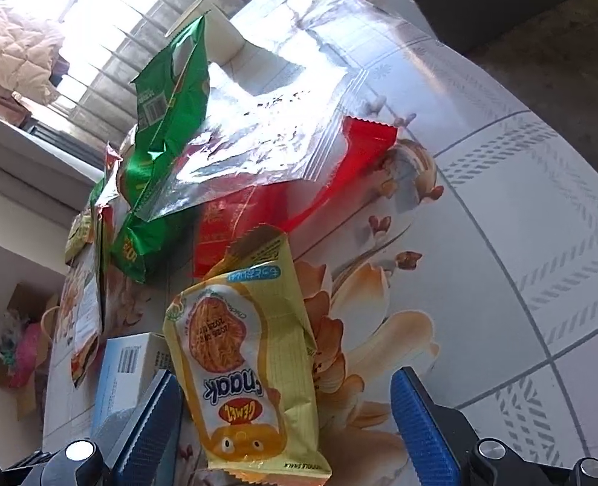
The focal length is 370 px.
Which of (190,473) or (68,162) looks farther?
(68,162)

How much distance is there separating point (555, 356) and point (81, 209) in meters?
1.626

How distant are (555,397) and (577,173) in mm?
79

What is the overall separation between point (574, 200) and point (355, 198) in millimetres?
96

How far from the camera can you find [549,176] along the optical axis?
0.367 ft

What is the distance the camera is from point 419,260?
133 millimetres

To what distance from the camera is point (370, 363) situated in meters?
0.128

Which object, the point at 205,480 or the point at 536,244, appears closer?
the point at 536,244

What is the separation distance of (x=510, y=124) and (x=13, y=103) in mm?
2096

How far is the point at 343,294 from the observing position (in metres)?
0.150

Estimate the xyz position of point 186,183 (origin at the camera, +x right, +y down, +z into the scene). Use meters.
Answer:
(-0.067, -0.037, 0.216)

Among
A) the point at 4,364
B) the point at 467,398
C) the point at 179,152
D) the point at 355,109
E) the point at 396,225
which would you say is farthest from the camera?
the point at 4,364

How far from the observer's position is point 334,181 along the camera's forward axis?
17.2cm

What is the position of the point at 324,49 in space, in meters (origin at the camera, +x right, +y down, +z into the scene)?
(0.022, -0.160, 0.276)

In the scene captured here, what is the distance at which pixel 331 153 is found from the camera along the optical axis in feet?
0.579

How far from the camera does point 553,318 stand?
9.1cm

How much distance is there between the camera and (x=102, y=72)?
2.006 meters

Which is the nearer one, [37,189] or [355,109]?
[355,109]

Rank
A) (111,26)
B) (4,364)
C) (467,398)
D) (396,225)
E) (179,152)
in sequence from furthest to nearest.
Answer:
(111,26), (4,364), (179,152), (396,225), (467,398)

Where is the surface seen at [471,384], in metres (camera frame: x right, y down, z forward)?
(0.054, 0.042, 0.100)

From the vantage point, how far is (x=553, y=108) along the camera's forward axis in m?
0.592

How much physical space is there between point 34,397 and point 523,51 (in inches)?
73.92

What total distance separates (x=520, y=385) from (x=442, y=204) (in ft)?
0.242
